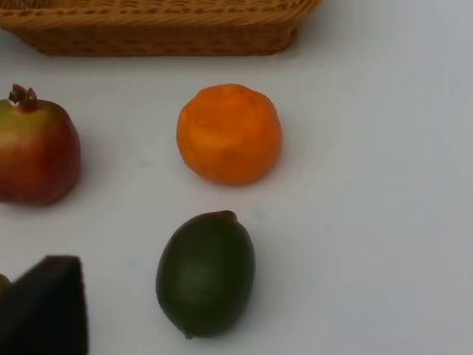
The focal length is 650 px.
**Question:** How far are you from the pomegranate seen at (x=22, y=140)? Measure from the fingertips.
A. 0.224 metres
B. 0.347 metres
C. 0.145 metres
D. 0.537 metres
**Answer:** B

